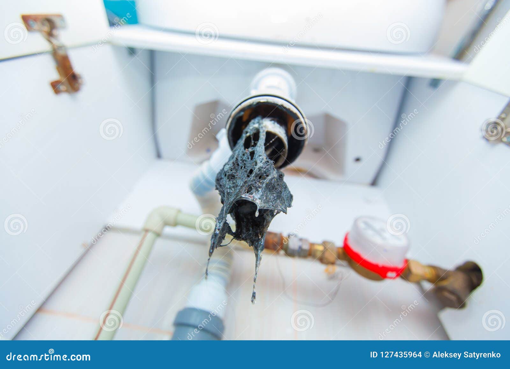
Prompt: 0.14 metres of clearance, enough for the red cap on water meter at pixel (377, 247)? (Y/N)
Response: Y.

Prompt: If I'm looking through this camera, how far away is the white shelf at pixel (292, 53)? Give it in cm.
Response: 37.2 centimetres.

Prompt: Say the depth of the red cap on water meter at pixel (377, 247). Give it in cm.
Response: 32.3 centimetres.

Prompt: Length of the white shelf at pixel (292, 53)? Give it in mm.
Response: 478 millimetres.

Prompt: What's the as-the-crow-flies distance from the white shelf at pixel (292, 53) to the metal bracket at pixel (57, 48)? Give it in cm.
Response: 27.6 centimetres.

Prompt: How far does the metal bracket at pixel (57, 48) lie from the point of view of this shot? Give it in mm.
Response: 305 millimetres.

